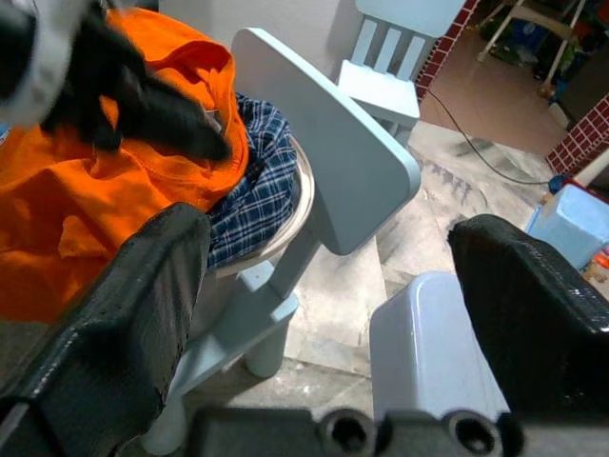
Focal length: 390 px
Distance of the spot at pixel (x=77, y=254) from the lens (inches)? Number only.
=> 10.6
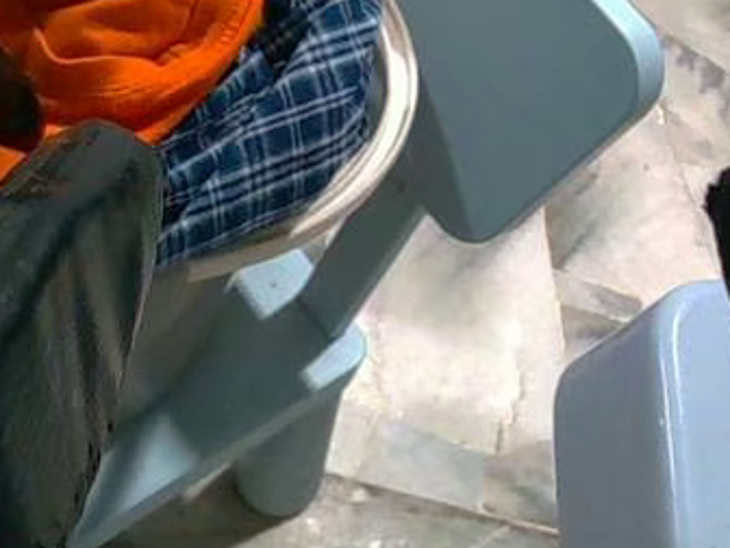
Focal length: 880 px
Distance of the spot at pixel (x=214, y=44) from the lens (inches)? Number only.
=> 13.1
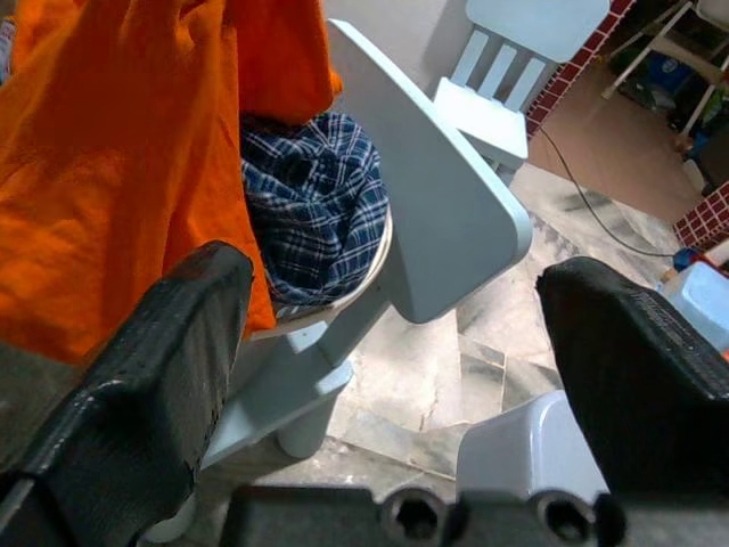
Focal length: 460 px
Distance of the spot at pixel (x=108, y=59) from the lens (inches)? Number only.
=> 8.7
